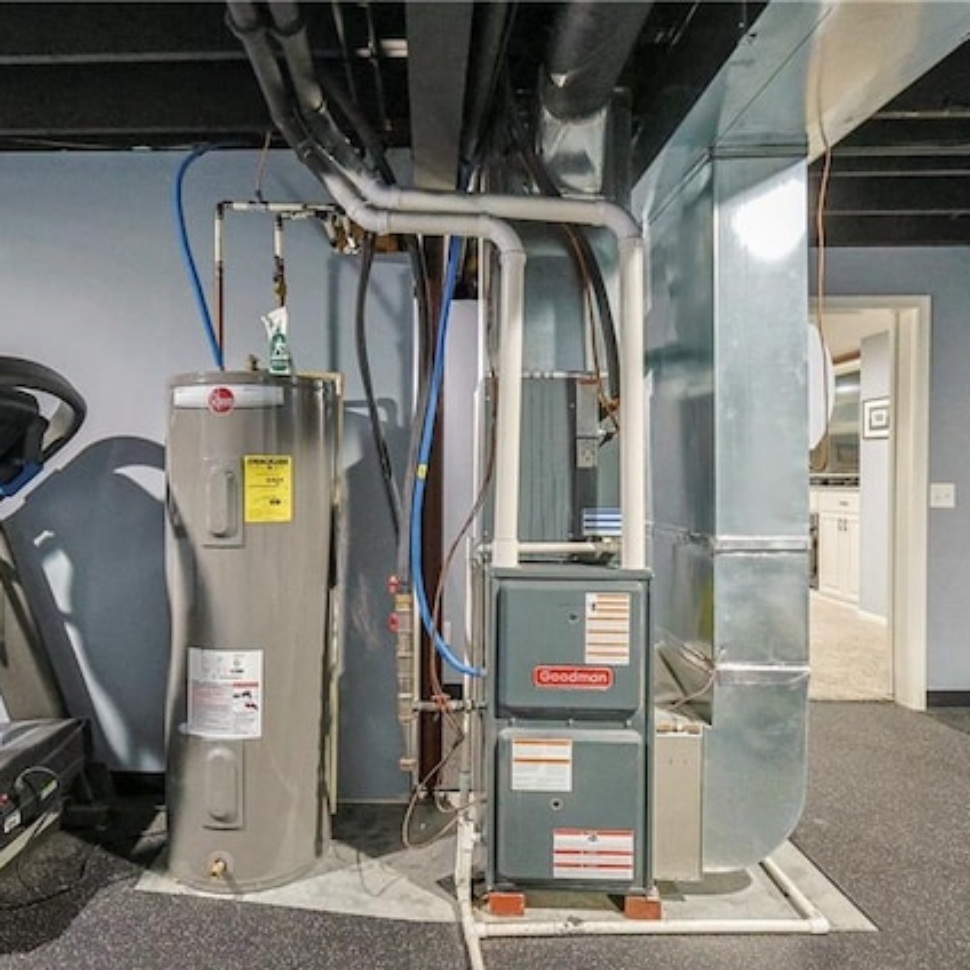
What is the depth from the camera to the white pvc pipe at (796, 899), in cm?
192.5
